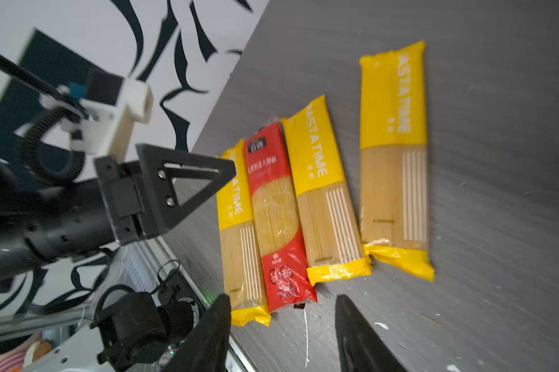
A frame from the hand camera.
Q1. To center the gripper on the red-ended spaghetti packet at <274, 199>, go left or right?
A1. left

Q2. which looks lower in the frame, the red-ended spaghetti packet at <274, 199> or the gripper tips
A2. the gripper tips

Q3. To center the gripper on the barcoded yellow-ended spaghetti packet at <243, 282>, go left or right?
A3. left

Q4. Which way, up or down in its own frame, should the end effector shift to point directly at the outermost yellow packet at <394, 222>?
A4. down

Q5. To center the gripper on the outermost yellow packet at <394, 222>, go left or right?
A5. right

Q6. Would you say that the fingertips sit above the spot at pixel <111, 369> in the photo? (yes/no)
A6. yes

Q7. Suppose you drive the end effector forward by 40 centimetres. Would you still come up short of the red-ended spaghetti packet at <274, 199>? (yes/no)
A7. no

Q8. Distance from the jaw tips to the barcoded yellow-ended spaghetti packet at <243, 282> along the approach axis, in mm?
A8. 191 millimetres

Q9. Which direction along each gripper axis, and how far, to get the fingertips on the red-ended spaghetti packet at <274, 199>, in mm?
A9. 13 millimetres left, then 102 millimetres down, then 254 millimetres forward

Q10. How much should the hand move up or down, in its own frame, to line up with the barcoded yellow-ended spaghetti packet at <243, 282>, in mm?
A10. 213 millimetres down

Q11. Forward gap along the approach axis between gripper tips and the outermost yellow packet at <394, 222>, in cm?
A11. 16.1 centimetres

